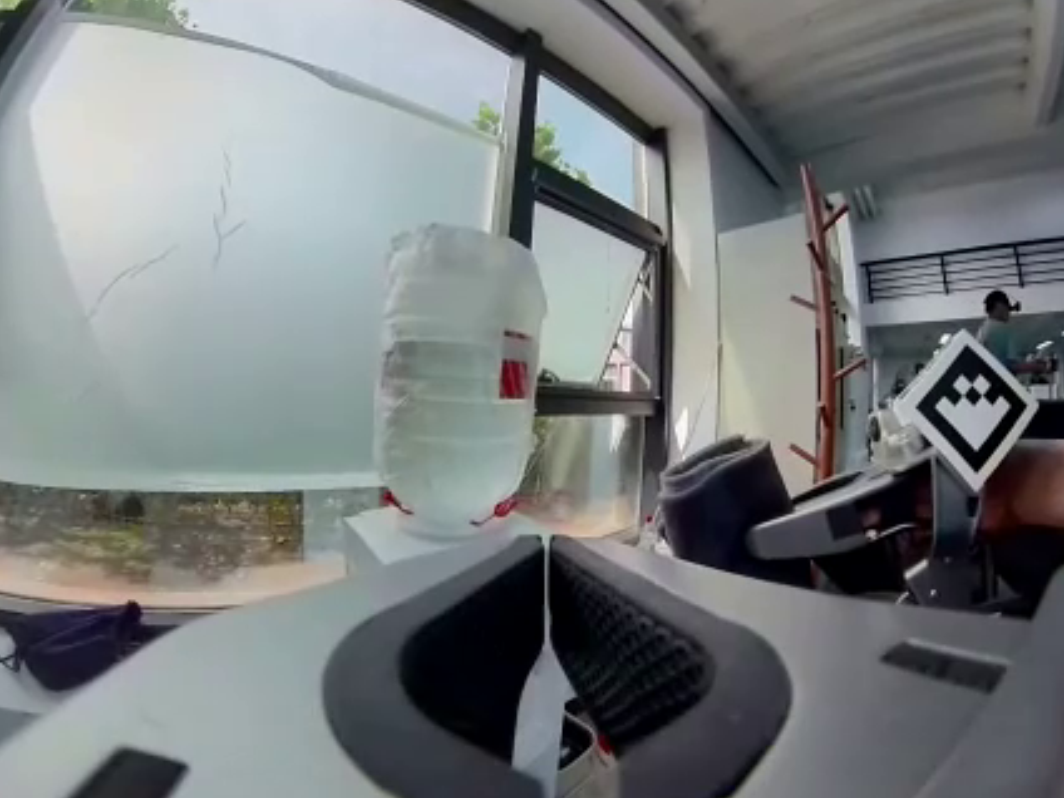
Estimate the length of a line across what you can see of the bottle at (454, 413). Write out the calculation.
Physical size: about 44.6 cm
Edges: (444, 528), (472, 230)
Size in pixels = sqrt((472 - 444)^2 + (528 - 230)^2) = 299 px
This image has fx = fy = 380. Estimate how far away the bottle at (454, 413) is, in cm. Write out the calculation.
Distance = focal length * physical size / size in pixels = 380 * 44.6 / 299 = 56.7 cm
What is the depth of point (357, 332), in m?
1.02
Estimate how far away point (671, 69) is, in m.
1.56
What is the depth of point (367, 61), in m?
1.03
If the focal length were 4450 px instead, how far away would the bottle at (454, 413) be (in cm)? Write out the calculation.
Distance = focal length * physical size / size in pixels = 4450 * 44.6 / 299 = 663.8 cm
